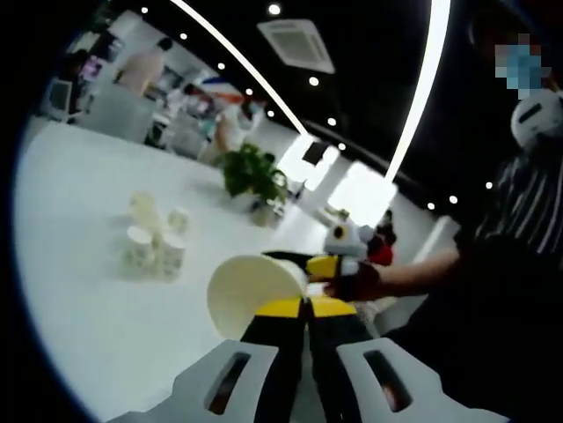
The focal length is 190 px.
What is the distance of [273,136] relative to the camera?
5488mm

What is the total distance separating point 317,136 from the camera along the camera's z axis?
5.214m

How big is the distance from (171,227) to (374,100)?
3.351 meters

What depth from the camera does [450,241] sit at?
381.6 cm

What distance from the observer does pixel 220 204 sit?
2.654 ft

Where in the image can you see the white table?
[79, 291]

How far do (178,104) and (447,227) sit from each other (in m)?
7.368

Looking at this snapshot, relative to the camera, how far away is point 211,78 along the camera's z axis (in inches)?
144.43

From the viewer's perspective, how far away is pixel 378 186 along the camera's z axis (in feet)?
16.220

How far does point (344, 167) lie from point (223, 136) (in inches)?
172.14

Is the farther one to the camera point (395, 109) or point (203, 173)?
point (395, 109)

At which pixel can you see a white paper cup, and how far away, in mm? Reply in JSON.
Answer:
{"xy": [251, 295], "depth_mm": 113}

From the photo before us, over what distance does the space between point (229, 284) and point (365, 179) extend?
5408mm

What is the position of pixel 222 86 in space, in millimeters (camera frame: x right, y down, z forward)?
(-2269, -3710, 4058)

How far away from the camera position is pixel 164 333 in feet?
0.612

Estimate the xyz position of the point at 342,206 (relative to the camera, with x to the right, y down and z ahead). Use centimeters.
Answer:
(114.8, -28.5, 515.1)

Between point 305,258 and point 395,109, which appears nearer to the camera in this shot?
point 305,258

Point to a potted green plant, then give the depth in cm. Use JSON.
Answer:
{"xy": [252, 176], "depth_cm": 78.8}

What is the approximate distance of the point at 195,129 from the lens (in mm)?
2261

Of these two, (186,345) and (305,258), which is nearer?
(186,345)
